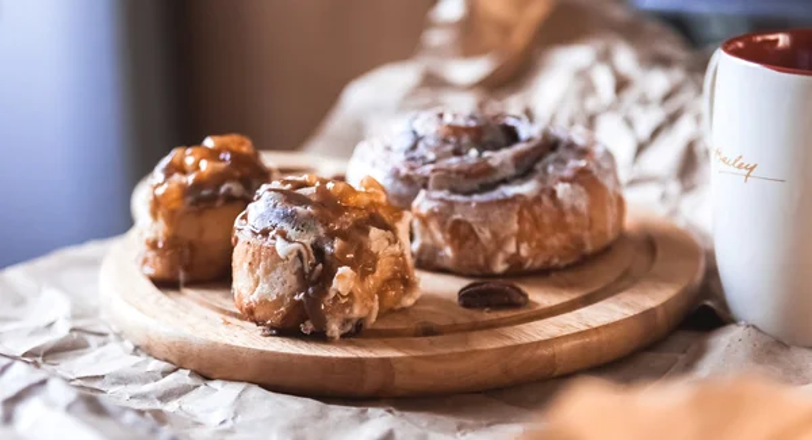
Distance of the round wooden cutting board from the lens? Give it in inches. A rough figure will do. 25 inches.
How far is the spot at <290, 252> from me, looking through this camera? Give it in inches. A rough figure will do. 24 inches.
In this picture, how far from the camera is the spot at <355, 328>? Give it in inches. A rough figure will do. 25 inches.
Need depth of the spot at <391, 283> from the camera. Give it in inches. A rough figure will do. 25 inches.
what's the real distance the round wooden cutting board near <426, 329> to the spot at <290, 252>
Give it in inches. A rough figure will do. 3 inches.
Checking: how far is the spot at <422, 303> from my camera right now? Give it in inches. A rough figure will do. 26 inches.
